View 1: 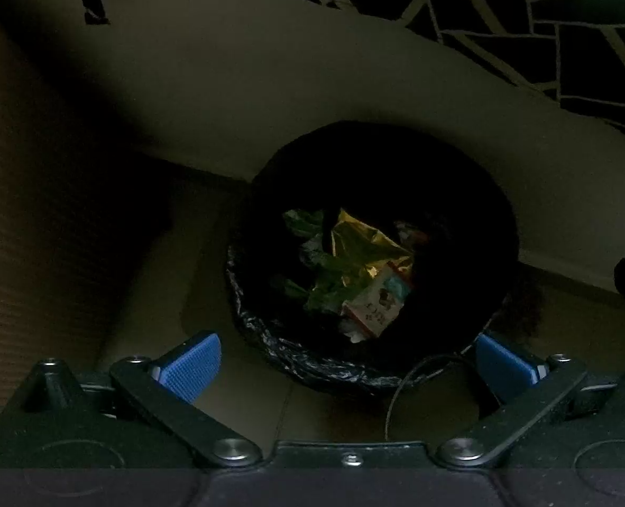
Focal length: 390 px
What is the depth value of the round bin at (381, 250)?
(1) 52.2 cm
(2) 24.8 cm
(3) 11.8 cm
1
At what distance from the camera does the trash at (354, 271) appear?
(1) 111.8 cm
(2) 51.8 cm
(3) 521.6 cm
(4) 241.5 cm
2
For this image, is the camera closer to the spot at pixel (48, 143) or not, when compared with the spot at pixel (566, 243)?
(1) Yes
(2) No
1
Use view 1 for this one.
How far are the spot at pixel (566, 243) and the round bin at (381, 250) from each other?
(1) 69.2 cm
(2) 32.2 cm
2
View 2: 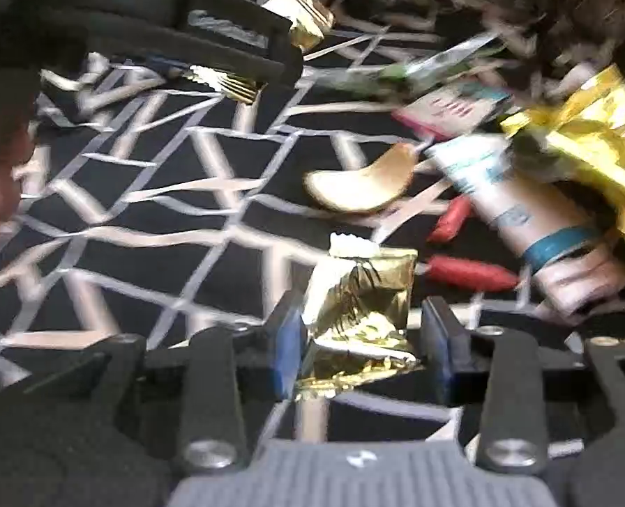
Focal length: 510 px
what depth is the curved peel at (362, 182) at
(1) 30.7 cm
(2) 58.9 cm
1
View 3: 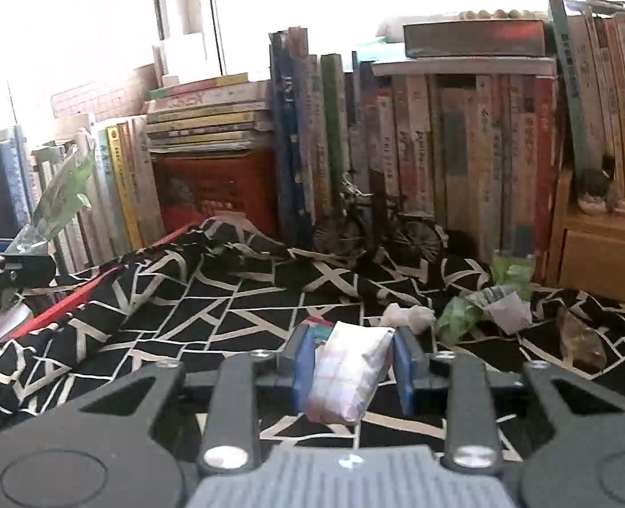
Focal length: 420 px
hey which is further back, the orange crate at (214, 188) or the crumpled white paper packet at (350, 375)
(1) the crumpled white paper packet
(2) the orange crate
2
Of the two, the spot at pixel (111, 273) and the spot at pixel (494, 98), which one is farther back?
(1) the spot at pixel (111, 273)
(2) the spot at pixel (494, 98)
1
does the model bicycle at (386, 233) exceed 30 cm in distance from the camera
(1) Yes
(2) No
1
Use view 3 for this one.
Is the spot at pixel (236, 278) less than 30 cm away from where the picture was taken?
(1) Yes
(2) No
2
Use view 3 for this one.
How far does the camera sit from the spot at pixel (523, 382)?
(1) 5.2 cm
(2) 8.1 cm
2
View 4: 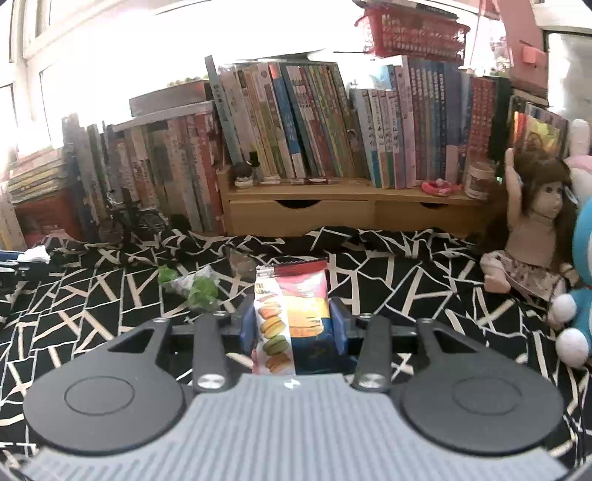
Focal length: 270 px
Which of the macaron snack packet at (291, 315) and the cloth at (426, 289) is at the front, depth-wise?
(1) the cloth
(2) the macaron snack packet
2
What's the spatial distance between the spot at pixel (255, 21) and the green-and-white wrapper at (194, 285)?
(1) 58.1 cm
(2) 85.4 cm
1
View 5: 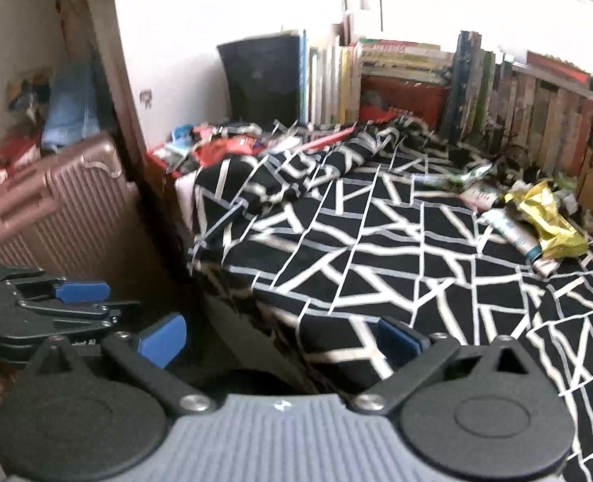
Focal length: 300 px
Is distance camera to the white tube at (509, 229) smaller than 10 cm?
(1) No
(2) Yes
1
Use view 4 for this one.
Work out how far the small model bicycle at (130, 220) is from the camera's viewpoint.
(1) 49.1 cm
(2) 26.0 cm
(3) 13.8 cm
1
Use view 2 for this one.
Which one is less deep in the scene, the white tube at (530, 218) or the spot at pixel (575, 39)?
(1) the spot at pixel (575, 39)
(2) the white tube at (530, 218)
2
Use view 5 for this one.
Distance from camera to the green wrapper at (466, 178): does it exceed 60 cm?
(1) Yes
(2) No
2
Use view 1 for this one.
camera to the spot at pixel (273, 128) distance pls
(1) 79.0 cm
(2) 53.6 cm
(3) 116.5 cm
2
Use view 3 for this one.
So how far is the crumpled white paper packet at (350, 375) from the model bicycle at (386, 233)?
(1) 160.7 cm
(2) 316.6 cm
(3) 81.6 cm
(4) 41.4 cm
4
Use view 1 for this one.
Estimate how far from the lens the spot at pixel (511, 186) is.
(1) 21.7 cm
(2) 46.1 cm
2
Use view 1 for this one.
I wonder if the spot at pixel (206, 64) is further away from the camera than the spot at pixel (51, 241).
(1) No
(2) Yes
1
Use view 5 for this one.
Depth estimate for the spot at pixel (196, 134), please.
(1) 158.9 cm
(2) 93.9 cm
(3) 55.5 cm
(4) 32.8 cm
3
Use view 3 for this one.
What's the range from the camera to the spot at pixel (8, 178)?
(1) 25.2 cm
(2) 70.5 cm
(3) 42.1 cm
3
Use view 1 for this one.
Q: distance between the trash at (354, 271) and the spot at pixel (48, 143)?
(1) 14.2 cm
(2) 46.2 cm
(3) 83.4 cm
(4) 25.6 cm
2
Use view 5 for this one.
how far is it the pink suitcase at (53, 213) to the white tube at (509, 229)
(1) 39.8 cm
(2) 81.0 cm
2
